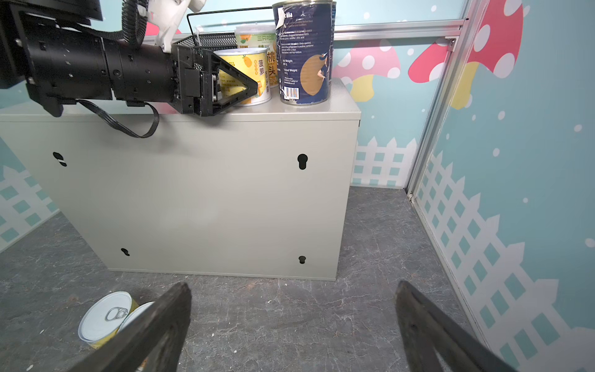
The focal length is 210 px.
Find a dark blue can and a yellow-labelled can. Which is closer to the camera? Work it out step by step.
Dark blue can: pixel (304, 21), depth ≈ 23.7 cm
Yellow-labelled can: pixel (246, 58), depth ≈ 26.6 cm
Comparison: 23.7 < 26.6
Answer: dark blue can
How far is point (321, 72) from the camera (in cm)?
27.0
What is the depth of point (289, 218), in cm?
36.4
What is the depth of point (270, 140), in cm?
28.8
